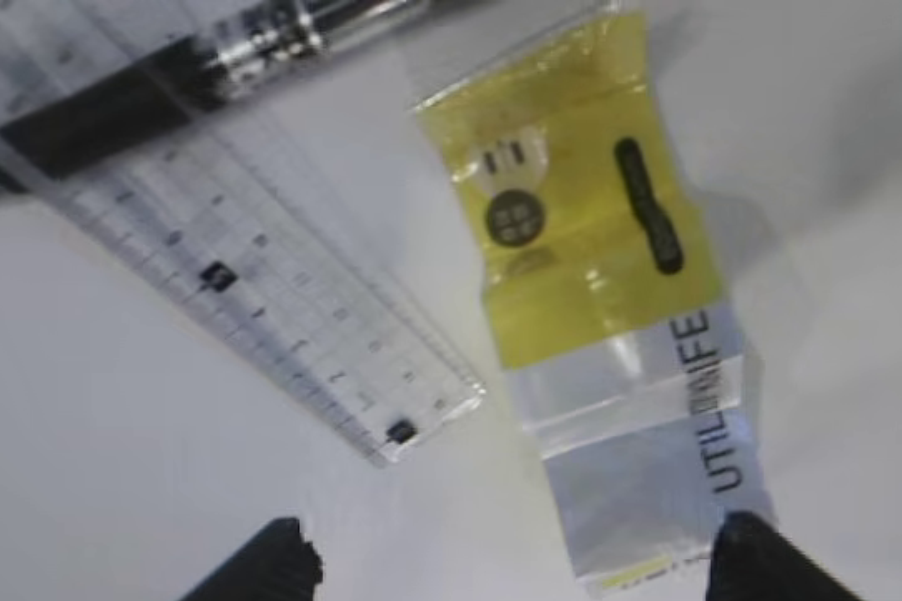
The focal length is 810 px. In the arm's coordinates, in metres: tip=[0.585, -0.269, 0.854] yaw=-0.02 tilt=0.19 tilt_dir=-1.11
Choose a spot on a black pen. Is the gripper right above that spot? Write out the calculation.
Black pen: at (165, 90)
Going straight down, the gripper lands at: (479, 341)
Error right in the image: about -0.049 m
Error up in the image: about 0.052 m
Image right, in the arm's axes = (cos(yaw), sin(yaw)) = (cos(-0.02), sin(-0.02)) = (1.000, -0.020)
Image up, in the arm's axes = (-sin(yaw), cos(yaw)) = (0.020, 1.000)
Move = error right * image right + error up * image up = -0.049 * (1.000, -0.020) + 0.052 * (0.020, 1.000) = (-0.048, 0.053) m
Target = tip + move = (0.585, -0.269) + (-0.048, 0.053) = (0.537, -0.216) m
Length of the move = sqrt((-0.048)^2 + 0.053^2) = 0.072 m
Lined up (within 0.02 m)? 0.072 >= 0.02, so no
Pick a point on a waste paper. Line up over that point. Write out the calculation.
Waste paper: at (611, 315)
Going straight down, the gripper lands at: (479, 341)
Error right in the image: about 0.021 m
Error up in the image: about 0.020 m
Image right, in the arm's axes = (cos(yaw), sin(yaw)) = (cos(-0.02), sin(-0.02)) = (1.000, -0.020)
Image up, in the arm's axes = (-sin(yaw), cos(yaw)) = (0.020, 1.000)
Move = error right * image right + error up * image up = 0.021 * (1.000, -0.020) + 0.020 * (0.020, 1.000) = (0.021, 0.020) m
Target = tip + move = (0.585, -0.269) + (0.021, 0.020) = (0.606, -0.249) m
Length of the move = sqrt(0.021^2 + 0.020^2) = 0.029 m
Lined up before the move (within 0.02 m)? 0.029 >= 0.02, so no
